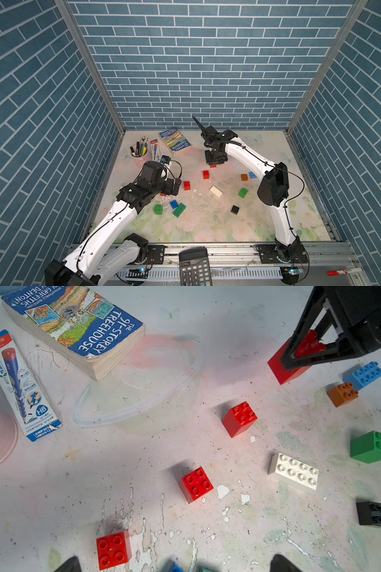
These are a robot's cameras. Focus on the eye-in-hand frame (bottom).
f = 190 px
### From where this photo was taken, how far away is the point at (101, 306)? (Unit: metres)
Close to 0.353 m.

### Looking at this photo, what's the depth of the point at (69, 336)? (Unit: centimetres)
Looks like 30.8 cm.

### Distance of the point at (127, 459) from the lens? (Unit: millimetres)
Roughly 279 mm from the viewpoint.

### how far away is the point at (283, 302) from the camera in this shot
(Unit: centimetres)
It's roughly 47.2 cm from the lens.

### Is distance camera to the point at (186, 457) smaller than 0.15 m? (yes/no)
no

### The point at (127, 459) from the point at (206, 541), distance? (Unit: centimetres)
That's roughly 15.6 cm.

